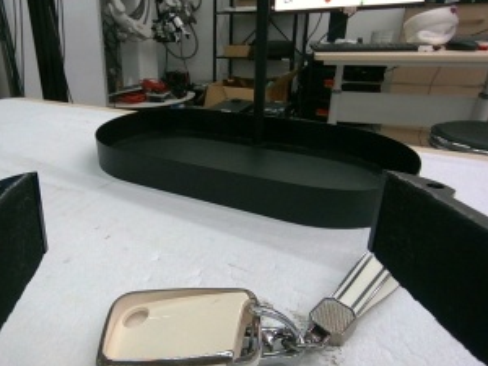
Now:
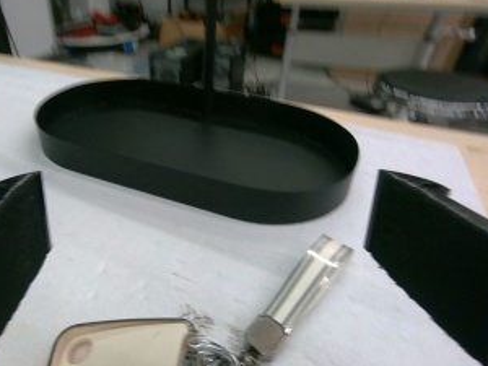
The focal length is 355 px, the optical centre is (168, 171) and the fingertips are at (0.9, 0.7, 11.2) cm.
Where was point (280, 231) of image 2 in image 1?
[340, 234]
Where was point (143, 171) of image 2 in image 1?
[197, 176]
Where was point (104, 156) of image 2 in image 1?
[159, 164]
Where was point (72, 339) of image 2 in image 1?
[128, 307]
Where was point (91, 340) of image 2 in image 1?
[148, 308]
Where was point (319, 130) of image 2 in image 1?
[374, 150]
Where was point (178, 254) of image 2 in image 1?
[233, 249]
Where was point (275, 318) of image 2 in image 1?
[342, 301]
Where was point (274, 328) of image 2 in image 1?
[341, 309]
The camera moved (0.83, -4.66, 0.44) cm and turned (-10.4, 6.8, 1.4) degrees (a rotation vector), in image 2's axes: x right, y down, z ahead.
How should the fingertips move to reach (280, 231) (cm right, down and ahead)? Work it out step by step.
In image 1: (340, 234)
Lens distortion: small
With the camera's turn undone = (340, 234) rotated by (10.4, -6.8, -1.4) degrees = (289, 164)
Disparity in y = 164 - 231 = -67 px
Pixels from centre = 164 - 171 = -7 px
Depth = (focal length × move down - pixels from centre × move ahead) / disparity = (355 × (-4.66) - (-7) × 0.44) / (-67) = (-1654.3 - (-3.08)) / (-67) = -1651.22 / (-67) = 24.6 cm
Right of the camera = (x - centre x) × depth / focal length = (280 - 168) × 24.6 / 355 = 7.8 cm
Down from the camera = (y - centre y) × depth / focal length = (231 - 171) × 24.6 / 355 = 4.2 cm
Offset = (right, down, depth) - fingertips = (7.8, 4.2, 24.6) - (0.9, 0.7, 11.2) = (6.9, 3.5, 13.4) cm
Between the fingers? no
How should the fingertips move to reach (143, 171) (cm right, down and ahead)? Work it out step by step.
In image 1: (197, 176)
Lens distortion: small
With the camera's turn undone = (197, 176) rotated by (10.4, -6.8, -1.4) degrees = (154, 111)
Disparity in y = 111 - 171 = -60 px
Pixels from centre = 111 - 171 = -60 px
Depth = (focal length × move down - pixels from centre × move ahead) / disparity = (355 × (-4.66) - (-60) × 0.44) / (-60) = (-1654.3 - (-26.4)) / (-60) = -1627.9 / (-60) = 27.1 cm
Right of the camera = (x - centre x) × depth / focal length = (143 - 168) × 27.1 / 355 = -1.9 cm
Down from the camera = (y - centre y) × depth / focal length = (171 - 171) × 27.1 / 355 = 0.0 cm
Offset = (right, down, depth) - fingertips = (-1.9, 0.0, 27.1) - (0.9, 0.7, 11.2) = (-2.8, -0.7, 15.9) cm
Between the fingers? no
